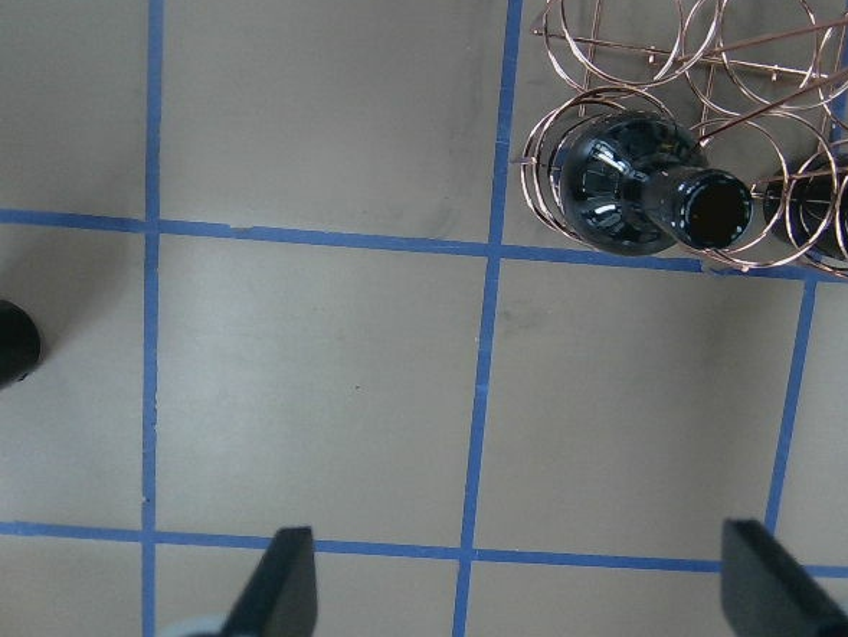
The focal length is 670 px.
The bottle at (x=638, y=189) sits eighteen centimetres from the gripper's fingertips.
